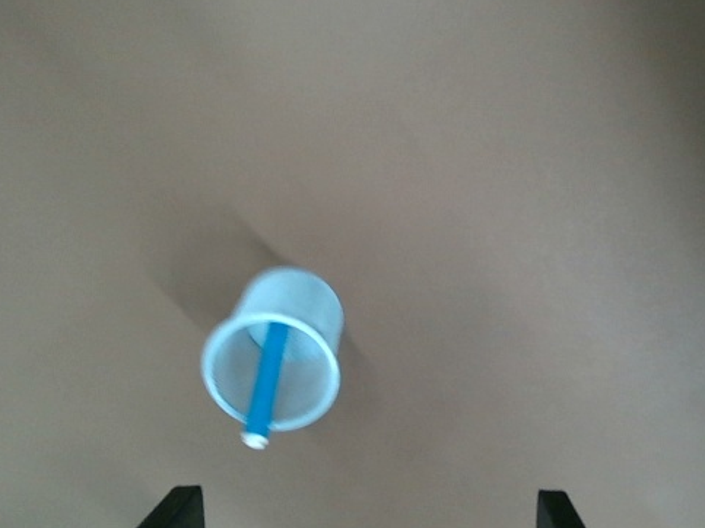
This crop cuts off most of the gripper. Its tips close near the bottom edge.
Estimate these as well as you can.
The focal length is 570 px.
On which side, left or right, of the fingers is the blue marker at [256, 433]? Should be left.
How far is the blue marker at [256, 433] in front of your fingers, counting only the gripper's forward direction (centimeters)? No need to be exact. That'd be 20 cm.
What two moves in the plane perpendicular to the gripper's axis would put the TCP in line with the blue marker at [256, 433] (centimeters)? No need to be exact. It's 9 cm to the left and 5 cm down.
